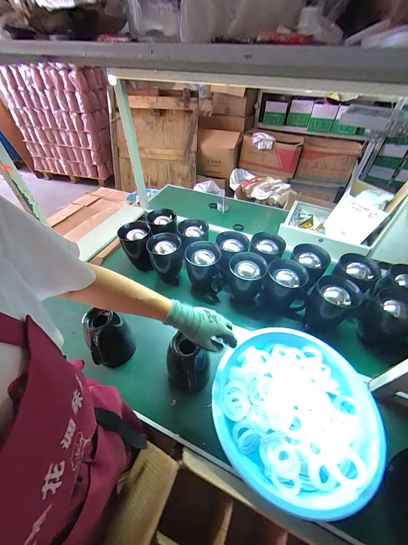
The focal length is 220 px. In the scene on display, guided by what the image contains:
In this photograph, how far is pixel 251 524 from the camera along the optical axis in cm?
57.2

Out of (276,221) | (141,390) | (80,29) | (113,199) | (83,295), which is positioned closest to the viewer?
(83,295)

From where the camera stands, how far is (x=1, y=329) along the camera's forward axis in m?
0.195

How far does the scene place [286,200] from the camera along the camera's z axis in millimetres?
1699

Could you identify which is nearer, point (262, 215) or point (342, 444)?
point (342, 444)

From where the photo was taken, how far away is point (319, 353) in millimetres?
615

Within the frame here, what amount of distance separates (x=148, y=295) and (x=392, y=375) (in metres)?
0.643

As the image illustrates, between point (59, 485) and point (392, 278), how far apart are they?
987 mm

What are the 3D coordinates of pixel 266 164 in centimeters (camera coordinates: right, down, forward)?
(73.7, -127.4, 259.2)

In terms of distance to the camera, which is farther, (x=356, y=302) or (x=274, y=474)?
(x=356, y=302)

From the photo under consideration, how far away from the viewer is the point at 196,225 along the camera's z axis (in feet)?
3.118

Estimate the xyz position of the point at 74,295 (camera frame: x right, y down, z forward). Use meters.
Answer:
(-0.244, 0.044, 0.415)

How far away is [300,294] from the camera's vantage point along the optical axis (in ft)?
2.684

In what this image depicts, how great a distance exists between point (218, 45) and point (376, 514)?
91.1cm

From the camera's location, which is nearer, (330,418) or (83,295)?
(83,295)

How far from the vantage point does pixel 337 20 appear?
372 mm

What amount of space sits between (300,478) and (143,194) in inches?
54.47

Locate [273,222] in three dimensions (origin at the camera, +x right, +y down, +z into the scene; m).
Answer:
(0.400, -0.285, 1.264)

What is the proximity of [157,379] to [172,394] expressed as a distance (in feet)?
0.215

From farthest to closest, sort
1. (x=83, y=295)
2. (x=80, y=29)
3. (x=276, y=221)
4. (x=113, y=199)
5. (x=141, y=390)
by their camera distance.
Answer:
(x=113, y=199) > (x=276, y=221) > (x=141, y=390) > (x=80, y=29) > (x=83, y=295)

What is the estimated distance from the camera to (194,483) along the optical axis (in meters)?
0.561

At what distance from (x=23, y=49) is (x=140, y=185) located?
0.823m

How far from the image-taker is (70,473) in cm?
25.7
